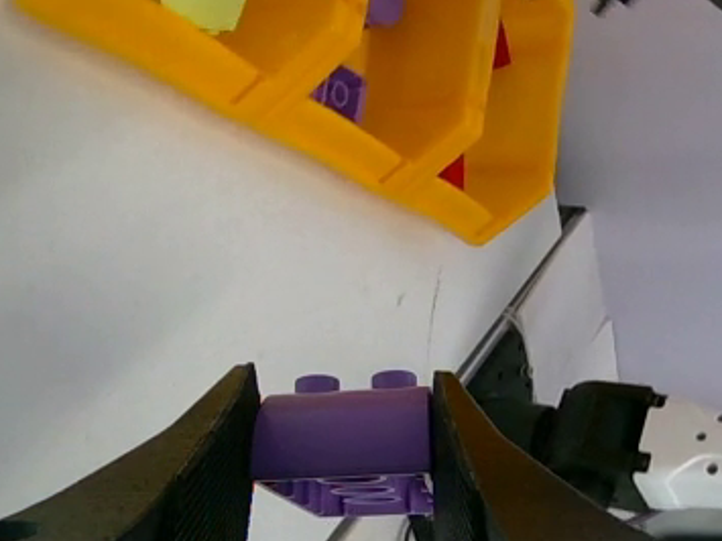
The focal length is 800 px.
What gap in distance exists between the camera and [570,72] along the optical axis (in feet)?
2.366

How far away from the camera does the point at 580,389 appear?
1.826ft

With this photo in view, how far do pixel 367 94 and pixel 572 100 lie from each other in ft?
1.050

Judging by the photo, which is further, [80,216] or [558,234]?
[558,234]

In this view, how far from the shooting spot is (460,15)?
45.7 centimetres

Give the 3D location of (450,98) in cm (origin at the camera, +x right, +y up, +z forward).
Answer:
(5.1, 9.8, 45.4)

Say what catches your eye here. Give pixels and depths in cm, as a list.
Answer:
- purple brick (342, 440): 13.2 cm

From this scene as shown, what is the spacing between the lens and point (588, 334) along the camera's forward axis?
32.18 inches

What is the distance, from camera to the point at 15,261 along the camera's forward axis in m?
0.318

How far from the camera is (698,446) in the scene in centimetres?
49.2

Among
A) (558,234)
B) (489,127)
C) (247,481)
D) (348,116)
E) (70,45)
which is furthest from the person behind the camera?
(558,234)

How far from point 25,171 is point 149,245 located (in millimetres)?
69

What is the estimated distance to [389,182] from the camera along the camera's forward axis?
46.7 centimetres

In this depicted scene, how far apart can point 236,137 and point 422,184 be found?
0.120m

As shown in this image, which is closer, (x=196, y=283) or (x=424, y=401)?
(x=424, y=401)

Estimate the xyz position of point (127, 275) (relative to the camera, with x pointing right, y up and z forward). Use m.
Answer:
(-0.106, -0.002, 0.363)

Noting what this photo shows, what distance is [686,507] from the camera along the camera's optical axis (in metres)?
0.499

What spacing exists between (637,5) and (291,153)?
373mm
